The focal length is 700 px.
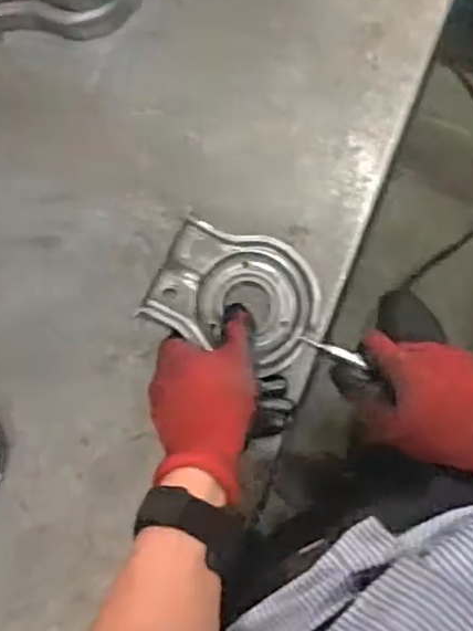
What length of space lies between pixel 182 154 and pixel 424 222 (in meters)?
0.826

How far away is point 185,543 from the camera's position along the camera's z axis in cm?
37.8

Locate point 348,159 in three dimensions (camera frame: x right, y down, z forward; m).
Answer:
(0.088, -0.120, 0.533)

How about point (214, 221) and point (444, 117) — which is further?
point (444, 117)

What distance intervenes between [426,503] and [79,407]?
27.2 cm

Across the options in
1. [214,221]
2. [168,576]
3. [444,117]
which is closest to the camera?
[168,576]

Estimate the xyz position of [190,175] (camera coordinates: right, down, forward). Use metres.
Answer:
(-0.034, -0.112, 0.562)

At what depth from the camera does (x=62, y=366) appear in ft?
1.830

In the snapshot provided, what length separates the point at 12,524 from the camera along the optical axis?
0.568 meters

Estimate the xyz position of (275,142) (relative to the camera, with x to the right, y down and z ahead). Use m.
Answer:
(0.033, -0.137, 0.550)

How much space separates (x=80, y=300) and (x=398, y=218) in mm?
881

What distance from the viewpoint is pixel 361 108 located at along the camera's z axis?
530mm

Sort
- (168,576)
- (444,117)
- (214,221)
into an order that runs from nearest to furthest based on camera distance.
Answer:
(168,576) < (214,221) < (444,117)

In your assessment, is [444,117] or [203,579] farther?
[444,117]

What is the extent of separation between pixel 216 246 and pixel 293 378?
4.62 inches

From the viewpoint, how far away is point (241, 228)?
0.552m

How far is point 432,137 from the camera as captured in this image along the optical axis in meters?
1.276

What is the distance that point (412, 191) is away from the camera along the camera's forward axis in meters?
1.298

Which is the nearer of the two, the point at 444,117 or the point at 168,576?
the point at 168,576

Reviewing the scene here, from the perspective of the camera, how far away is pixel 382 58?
20.68 inches

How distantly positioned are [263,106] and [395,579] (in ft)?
1.237

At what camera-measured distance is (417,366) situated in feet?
1.589

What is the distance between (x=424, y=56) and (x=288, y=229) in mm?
166
